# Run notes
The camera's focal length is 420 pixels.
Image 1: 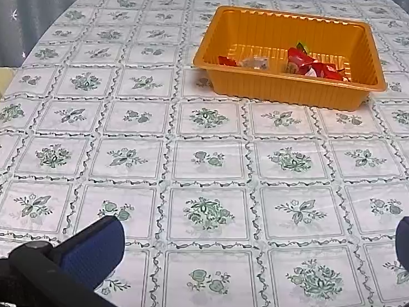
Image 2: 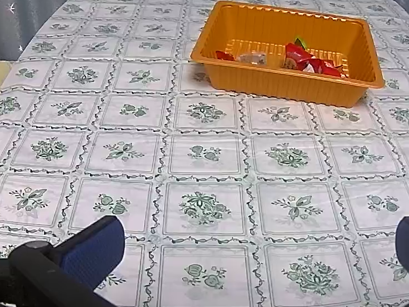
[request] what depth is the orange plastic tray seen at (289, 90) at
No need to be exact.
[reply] 60 centimeters.
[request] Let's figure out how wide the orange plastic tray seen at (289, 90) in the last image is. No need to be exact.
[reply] 27 centimeters.
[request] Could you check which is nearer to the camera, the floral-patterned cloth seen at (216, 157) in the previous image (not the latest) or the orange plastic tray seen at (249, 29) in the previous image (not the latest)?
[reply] The floral-patterned cloth.
